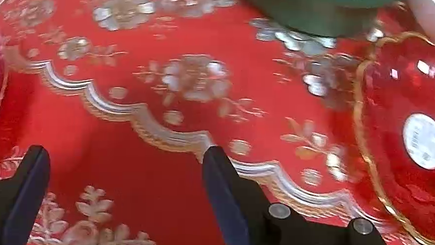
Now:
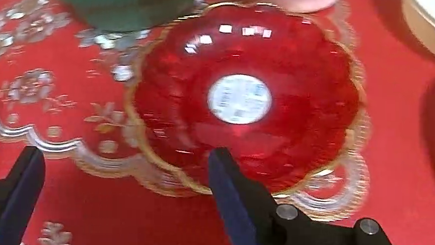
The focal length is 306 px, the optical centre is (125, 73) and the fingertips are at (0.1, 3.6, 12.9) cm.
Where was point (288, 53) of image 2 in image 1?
out of view
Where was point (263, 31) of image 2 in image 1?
out of view
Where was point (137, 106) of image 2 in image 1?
[365, 136]
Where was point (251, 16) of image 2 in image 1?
out of view
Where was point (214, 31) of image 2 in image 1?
[412, 64]
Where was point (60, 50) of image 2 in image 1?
[230, 36]
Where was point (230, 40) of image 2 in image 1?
[423, 77]
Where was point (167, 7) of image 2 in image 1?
[357, 20]
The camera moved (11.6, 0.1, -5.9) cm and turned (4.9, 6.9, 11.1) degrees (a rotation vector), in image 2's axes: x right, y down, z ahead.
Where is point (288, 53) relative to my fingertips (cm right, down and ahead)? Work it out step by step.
In image 1: out of view, so can't triangulate
Depth ≈ 21.3 cm
Right of the camera ≈ 12.7 cm
Down from the camera ≈ -1.6 cm
From the fingertips = (right, down, depth) − fingertips = (12.7, -1.6, 21.3) − (0.1, 3.6, 12.9) = (12.6, -5.2, 8.4) cm
Between the fingers? no
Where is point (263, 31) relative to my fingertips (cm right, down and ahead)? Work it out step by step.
In image 1: out of view, so can't triangulate
Depth ≈ 22.5 cm
Right of the camera ≈ 11.0 cm
Down from the camera ≈ -3.3 cm
From the fingertips = (right, down, depth) − fingertips = (11.0, -3.3, 22.5) − (0.1, 3.6, 12.9) = (10.9, -6.9, 9.6) cm
Between the fingers? no
